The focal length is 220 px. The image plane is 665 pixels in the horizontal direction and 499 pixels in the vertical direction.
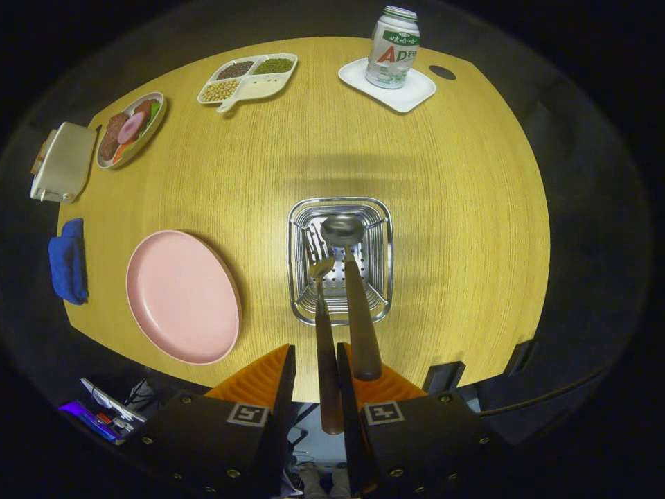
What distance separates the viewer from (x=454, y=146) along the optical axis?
0.250 meters

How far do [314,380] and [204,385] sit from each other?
0.644 ft

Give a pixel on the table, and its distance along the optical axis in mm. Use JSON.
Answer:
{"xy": [465, 208], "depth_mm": 248}

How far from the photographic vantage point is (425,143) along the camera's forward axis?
0.828 feet

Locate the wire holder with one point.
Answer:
(298, 276)

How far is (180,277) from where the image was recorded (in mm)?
254

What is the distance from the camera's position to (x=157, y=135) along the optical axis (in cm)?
25.5

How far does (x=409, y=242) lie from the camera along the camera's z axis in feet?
0.819

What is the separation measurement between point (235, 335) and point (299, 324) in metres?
0.081

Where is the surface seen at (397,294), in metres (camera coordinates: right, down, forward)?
(0.076, 0.060, 0.247)

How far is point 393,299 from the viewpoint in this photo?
0.247 metres

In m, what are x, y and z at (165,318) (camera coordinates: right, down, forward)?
(-0.252, 0.120, 0.252)

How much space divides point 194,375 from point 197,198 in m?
0.322

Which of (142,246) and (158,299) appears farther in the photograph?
(158,299)

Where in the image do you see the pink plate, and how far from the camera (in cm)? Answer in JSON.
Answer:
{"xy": [181, 296], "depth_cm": 25.5}

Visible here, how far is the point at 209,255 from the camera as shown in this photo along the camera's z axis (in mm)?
249

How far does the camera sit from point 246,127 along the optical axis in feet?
0.846

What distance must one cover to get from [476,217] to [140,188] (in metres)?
0.516

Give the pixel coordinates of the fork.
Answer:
(323,340)
